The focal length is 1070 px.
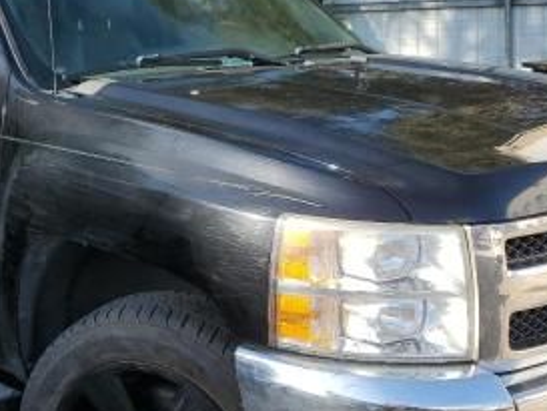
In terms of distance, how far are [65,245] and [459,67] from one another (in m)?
1.64

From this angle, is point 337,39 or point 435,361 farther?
point 337,39

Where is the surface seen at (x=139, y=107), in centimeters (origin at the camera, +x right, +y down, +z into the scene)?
(-37, -27, 295)

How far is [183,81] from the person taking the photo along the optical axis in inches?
128

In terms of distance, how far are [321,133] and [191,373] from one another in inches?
27.1

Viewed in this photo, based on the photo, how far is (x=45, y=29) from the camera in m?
3.38

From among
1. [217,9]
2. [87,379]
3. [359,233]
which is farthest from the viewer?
[217,9]

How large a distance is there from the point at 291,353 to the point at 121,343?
1.75 feet

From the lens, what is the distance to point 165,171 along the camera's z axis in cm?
271

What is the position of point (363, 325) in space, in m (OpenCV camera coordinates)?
(0.20, 0.27, 2.43)

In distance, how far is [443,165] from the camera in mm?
2570

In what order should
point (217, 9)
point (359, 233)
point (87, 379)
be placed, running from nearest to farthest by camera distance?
point (359, 233) < point (87, 379) < point (217, 9)

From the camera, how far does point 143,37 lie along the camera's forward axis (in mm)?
3547

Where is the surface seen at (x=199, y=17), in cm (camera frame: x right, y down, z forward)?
(-26, -66, 377)

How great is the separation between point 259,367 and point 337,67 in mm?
1516

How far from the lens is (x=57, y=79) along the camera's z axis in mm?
3225

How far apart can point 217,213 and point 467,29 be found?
11.6 m

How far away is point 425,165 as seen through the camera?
8.40 feet

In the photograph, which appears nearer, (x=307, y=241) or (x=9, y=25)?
(x=307, y=241)

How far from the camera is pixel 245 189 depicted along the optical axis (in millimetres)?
2548

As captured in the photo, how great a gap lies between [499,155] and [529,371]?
527 millimetres

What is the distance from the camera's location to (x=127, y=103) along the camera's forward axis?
2.99m
